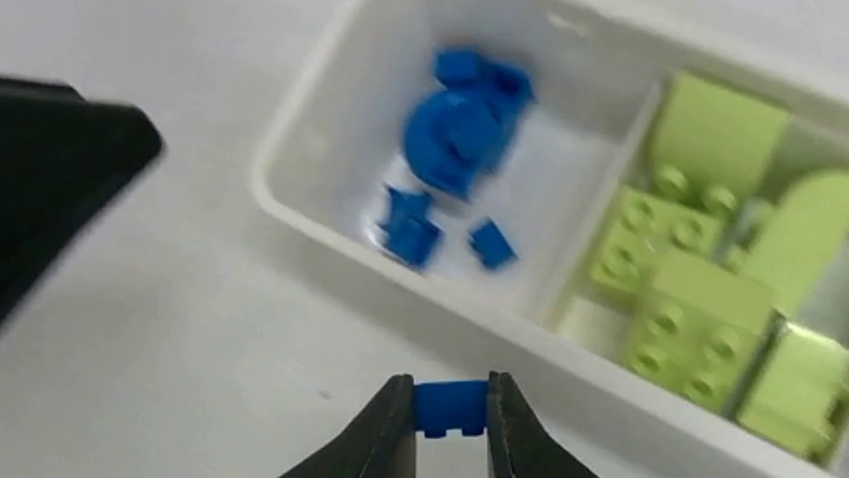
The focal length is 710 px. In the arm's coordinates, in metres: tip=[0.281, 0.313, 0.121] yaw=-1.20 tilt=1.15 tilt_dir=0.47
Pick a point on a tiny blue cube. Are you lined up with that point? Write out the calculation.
Tiny blue cube: pixel (452, 407)
Spot straight below the gripper: (453, 390)
Gap right in the picture ≈ 0.001 m
Gap up in the picture ≈ -0.005 m
Picture right, in the arm's axes = (cos(yaw), sin(yaw)) = (cos(-1.20), sin(-1.20)) = (0.362, -0.932)
Picture up, in the arm's axes = (-sin(yaw), cos(yaw)) = (0.932, 0.362)
Move = gap right × picture right + gap up × picture up = 0.001 × (0.362, -0.932) + (-0.005) × (0.932, 0.362) = (-0.004, -0.003) m
Goal = tip + move = (0.281, 0.313) + (-0.004, -0.003) = (0.277, 0.310) m
Distance to move = √((-0.004)² + (-0.003)²) = 0.005 m
Lined up (within 0.02 m)? 0.005 < 0.02, so yes
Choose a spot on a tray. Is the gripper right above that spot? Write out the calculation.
Tray: pixel (310, 151)
Spot straight below the gripper: (453, 390)
Gap right in the picture ≈ -0.060 m
Gap up in the picture ≈ 0.084 m
Picture right, in the arm's axes = (cos(yaw), sin(yaw)) = (cos(-1.20), sin(-1.20)) = (0.362, -0.932)
Picture up, in the arm's axes = (-sin(yaw), cos(yaw)) = (0.932, 0.362)
Move = gap right × picture right + gap up × picture up = -0.060 × (0.362, -0.932) + 0.084 × (0.932, 0.362) = (0.057, 0.086) m
Goal = tip + move = (0.281, 0.313) + (0.057, 0.086) = (0.338, 0.399) m
Distance to move = √(0.057² + 0.086²) = 0.103 m
Lined up (within 0.02 m)? 0.103 ≥ 0.02, so no
